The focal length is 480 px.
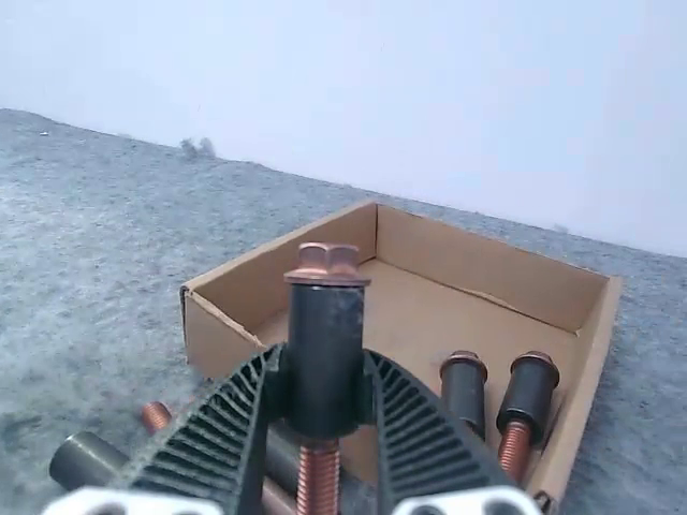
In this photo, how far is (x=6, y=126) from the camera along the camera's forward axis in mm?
543

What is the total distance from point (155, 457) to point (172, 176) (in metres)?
0.403

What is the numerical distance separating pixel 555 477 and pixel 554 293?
0.473 ft

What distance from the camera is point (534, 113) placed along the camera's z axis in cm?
37.6

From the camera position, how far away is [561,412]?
7.43 inches

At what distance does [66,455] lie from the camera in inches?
6.40

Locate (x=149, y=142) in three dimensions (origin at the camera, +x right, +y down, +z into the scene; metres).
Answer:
(-0.225, -0.128, 0.535)

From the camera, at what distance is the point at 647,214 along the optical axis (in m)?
0.373

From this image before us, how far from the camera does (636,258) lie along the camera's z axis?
1.213 feet

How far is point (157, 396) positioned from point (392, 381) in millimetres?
138

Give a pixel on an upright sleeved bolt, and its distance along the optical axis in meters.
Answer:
(324, 315), 0.110 meters

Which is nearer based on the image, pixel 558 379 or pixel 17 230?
pixel 558 379

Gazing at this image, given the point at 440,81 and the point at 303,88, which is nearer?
the point at 440,81

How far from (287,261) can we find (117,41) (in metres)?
0.396

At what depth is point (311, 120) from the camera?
17.80 inches

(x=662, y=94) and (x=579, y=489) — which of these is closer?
(x=579, y=489)

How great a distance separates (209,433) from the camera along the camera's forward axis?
3.49 inches

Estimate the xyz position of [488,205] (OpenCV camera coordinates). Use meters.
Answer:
(0.116, -0.046, 0.418)
